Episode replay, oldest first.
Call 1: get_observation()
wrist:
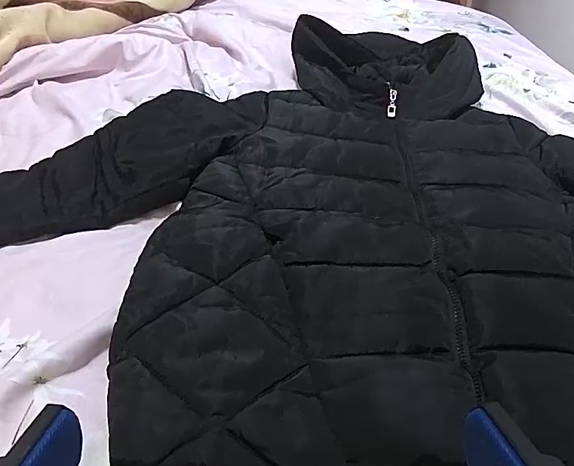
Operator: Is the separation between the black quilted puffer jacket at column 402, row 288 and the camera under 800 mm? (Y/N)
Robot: Y
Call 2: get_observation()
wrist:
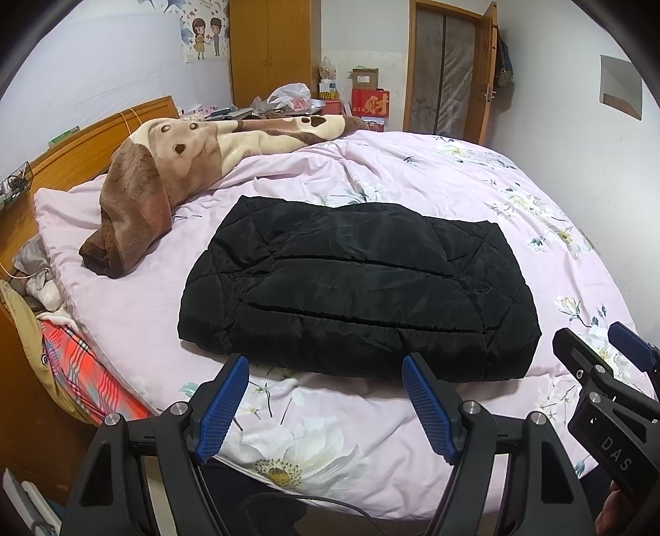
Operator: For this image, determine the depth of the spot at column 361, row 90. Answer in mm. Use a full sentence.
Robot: In this image, the depth of the spot at column 361, row 90 is roughly 2041 mm.
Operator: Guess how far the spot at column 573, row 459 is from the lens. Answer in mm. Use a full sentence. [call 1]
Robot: The spot at column 573, row 459 is at a depth of 234 mm.
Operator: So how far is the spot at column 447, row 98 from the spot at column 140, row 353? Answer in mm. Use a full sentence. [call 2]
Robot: The 3D distance between the spot at column 447, row 98 and the spot at column 140, row 353 comes to 3538 mm.
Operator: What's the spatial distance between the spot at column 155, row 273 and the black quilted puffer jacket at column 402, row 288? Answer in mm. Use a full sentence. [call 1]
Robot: The segment joining the spot at column 155, row 273 and the black quilted puffer jacket at column 402, row 288 has a length of 194 mm.
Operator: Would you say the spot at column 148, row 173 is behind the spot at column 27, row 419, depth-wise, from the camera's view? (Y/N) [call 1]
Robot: Y
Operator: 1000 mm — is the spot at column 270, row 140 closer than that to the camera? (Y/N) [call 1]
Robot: Y
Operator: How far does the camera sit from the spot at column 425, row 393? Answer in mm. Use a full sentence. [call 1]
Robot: Along the camera's viewing axis, the spot at column 425, row 393 is 280 mm out.
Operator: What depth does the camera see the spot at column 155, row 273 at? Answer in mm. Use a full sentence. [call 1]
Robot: Measured from the camera, the spot at column 155, row 273 is 354 mm away.
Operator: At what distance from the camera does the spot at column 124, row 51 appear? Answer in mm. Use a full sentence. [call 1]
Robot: Measured from the camera, the spot at column 124, row 51 is 791 mm away.
